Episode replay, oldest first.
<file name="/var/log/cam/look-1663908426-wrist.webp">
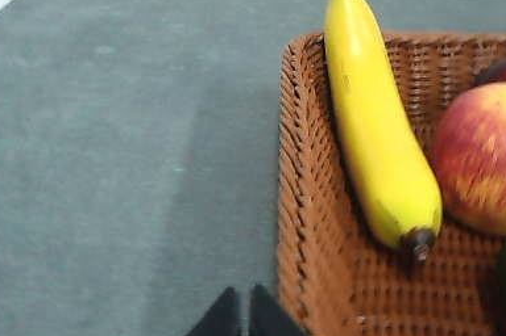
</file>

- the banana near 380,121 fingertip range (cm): 21.5
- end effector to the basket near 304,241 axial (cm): 9.6
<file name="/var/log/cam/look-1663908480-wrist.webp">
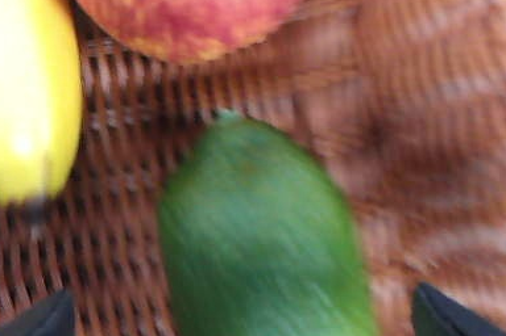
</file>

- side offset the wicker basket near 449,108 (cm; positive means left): -5.5
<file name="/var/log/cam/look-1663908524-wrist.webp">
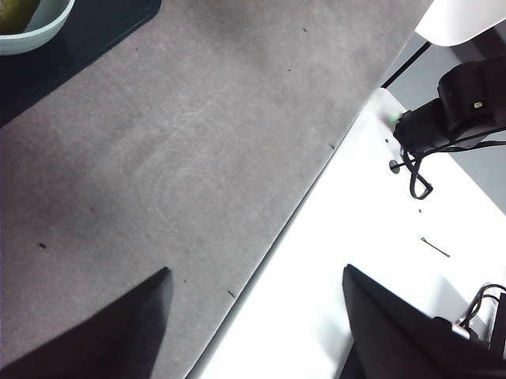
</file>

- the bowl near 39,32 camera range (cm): 25.8
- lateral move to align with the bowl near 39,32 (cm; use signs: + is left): 15.8
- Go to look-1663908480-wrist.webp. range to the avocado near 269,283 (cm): 13.5
